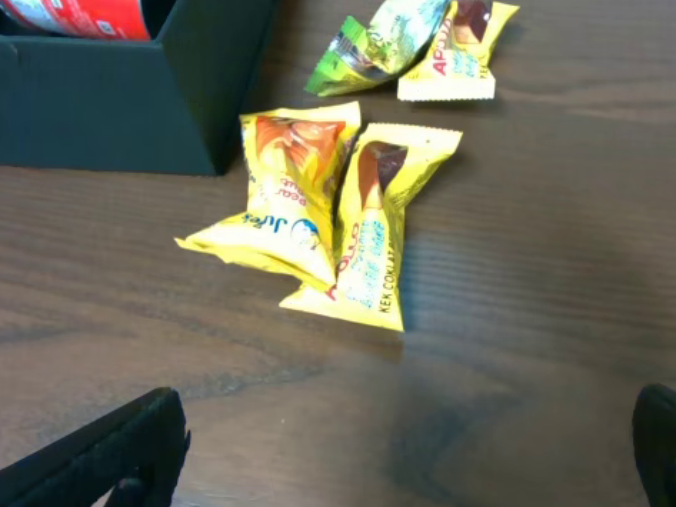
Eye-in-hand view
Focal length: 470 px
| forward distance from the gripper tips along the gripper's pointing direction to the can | 0.15 meters |
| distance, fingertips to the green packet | 0.22 meters |
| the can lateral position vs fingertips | 0.13 meters to the left |
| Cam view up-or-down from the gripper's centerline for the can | up |
